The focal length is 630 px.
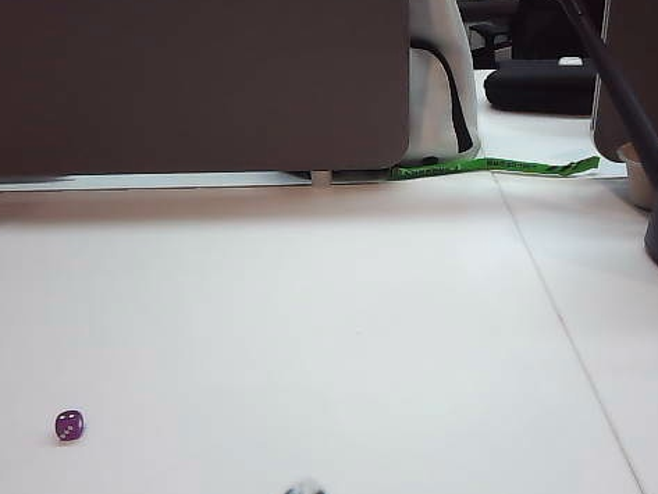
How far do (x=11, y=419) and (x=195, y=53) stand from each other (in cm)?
40.9

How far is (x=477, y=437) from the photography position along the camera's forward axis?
34.2cm

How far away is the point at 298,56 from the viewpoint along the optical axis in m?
0.651

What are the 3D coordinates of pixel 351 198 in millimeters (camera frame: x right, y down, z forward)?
(24, -53, 684)

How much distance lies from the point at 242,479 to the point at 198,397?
7.8 cm

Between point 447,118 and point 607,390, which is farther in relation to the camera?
point 447,118

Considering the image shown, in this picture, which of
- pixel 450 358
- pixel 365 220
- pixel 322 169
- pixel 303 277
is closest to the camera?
pixel 450 358

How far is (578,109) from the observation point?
95.0 cm

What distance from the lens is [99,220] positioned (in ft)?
2.182

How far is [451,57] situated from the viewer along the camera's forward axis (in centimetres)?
72.2

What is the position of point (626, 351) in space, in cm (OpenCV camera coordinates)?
(19.4, 6.8, 40.4)

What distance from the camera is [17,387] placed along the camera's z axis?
0.413 metres

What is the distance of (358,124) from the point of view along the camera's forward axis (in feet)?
2.225

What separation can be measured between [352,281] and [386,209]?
158 millimetres

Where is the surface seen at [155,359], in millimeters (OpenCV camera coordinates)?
(-116, 75, 431)

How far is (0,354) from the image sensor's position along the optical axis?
450mm

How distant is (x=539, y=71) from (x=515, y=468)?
81.5 centimetres

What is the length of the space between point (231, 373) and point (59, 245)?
0.292 m

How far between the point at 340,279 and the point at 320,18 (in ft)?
0.915

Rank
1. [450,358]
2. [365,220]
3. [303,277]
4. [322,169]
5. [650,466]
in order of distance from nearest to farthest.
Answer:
[650,466]
[450,358]
[303,277]
[365,220]
[322,169]

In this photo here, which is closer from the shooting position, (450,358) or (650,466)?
(650,466)

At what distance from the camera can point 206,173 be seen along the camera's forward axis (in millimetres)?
770
